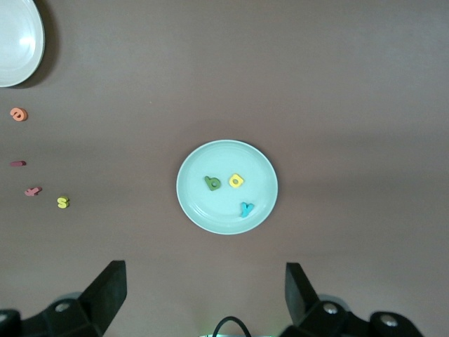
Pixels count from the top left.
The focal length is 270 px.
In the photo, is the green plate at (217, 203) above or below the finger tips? above
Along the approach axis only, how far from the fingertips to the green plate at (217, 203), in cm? 39.7
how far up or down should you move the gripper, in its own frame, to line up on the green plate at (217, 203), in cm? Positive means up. -5.8
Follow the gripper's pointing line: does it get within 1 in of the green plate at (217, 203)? no
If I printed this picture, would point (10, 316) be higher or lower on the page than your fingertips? lower
